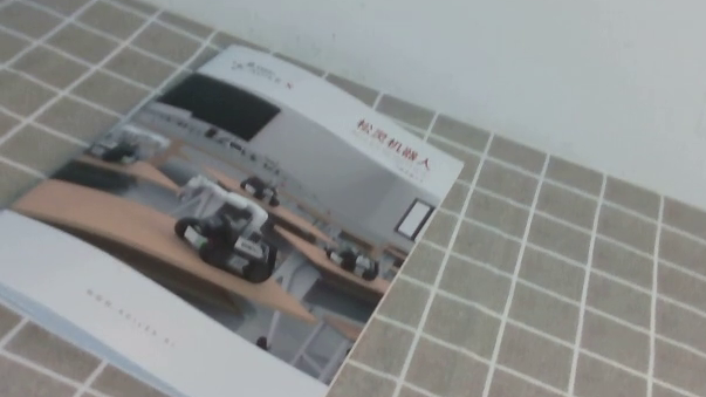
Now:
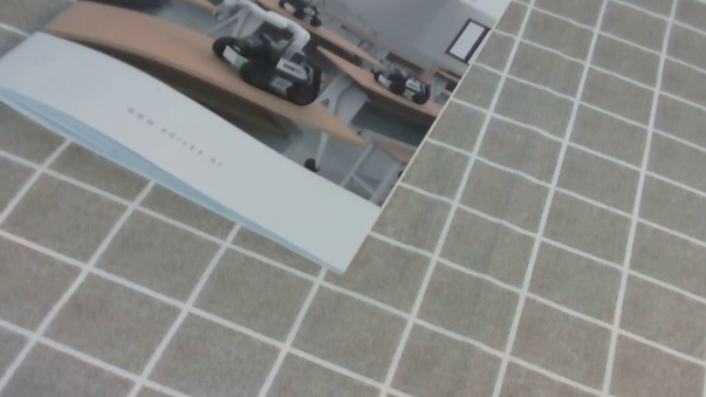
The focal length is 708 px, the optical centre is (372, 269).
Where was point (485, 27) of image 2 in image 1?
[430, 206]
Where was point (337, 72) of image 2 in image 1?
[292, 249]
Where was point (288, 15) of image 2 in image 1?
[248, 196]
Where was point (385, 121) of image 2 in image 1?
[336, 298]
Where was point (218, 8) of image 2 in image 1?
[182, 190]
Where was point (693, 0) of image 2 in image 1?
[621, 180]
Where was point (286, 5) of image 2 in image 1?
[247, 186]
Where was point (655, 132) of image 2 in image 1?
[586, 309]
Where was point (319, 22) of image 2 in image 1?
[277, 203]
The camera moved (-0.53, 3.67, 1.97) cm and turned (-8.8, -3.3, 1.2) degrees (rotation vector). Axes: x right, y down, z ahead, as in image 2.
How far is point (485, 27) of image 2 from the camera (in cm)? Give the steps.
Same point in image 1: (430, 206)
Lens distortion: small
Without the rotation = (430, 206) rotated by (8.8, 3.3, -1.2) degrees = (471, 91)
Disparity in y = 91 - 27 = 64 px
Pixels from centre = 91 - 269 = -178 px
Depth = (focal length * move down - pixels from centre * move ahead) / disparity = (708 * 3.67 - (-178) * 1.97) / 64 = (2598.36 - (-350.66)) / 64 = 2949.02 / 64 = 46.1 cm
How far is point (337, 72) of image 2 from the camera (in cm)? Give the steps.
Same point in image 1: (292, 249)
Lens distortion: small
Without the rotation = (292, 249) rotated by (8.8, 3.3, -1.2) degrees = (331, 140)
Disparity in y = 140 - 72 = 68 px
Pixels from centre = 140 - 269 = -129 px
Depth = (focal length * move down - pixels from centre * move ahead) / disparity = (708 * 3.67 - (-129) * 1.97) / 68 = (2598.36 - (-254.13)) / 68 = 2852.49 / 68 = 41.9 cm
